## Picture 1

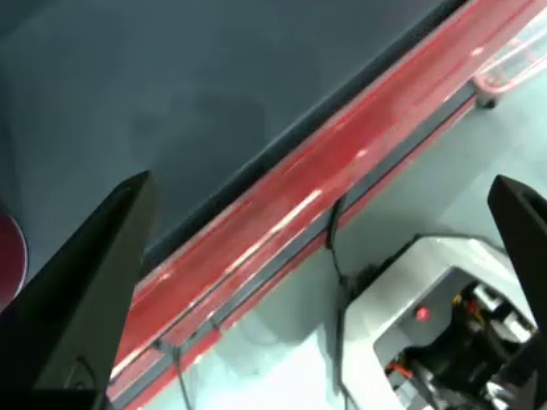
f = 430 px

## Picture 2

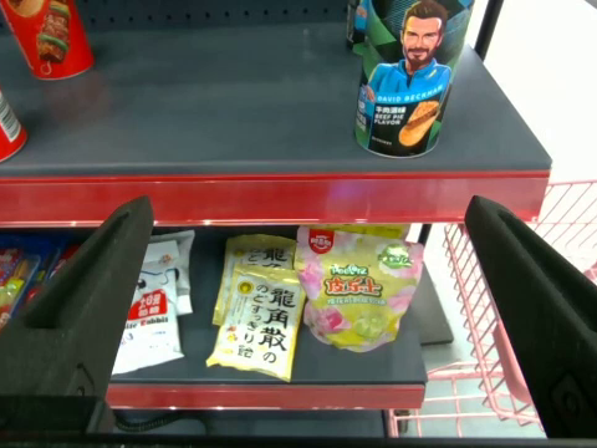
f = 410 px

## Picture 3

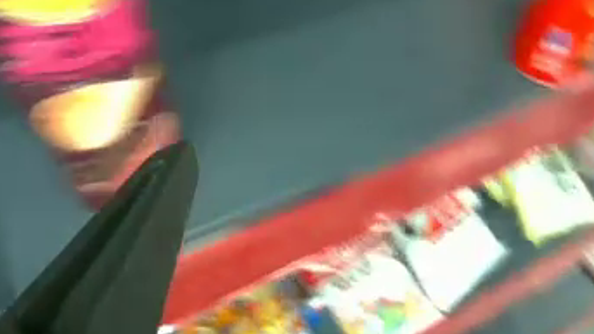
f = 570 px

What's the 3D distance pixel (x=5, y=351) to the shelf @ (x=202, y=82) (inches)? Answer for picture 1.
Best guess: 7.1 inches.

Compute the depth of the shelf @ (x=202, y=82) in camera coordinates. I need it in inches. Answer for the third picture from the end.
Estimated at 9.0 inches.

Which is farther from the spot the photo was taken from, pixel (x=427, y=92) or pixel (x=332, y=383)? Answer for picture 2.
It's pixel (x=332, y=383).

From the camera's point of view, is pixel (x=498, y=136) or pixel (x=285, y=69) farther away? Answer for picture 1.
It's pixel (x=498, y=136).

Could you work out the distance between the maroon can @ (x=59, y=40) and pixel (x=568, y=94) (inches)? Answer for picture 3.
Somewhere around 12.7 inches.

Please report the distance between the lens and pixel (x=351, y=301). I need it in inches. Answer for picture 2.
Estimated at 24.7 inches.

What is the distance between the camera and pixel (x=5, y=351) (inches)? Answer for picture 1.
2.8 inches from the camera.

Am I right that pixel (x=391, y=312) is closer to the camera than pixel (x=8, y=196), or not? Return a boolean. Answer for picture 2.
False

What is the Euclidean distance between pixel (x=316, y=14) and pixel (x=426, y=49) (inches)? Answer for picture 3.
Around 3.6 inches, point to point.

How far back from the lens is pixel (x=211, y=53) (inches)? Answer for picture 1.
It's 9.1 inches away.

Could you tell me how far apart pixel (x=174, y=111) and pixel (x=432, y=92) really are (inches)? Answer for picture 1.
Looks like 5.7 inches.

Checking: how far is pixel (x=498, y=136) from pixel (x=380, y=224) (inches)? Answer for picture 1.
17.6 inches

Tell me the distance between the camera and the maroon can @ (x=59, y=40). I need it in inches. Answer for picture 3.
9.3 inches from the camera.

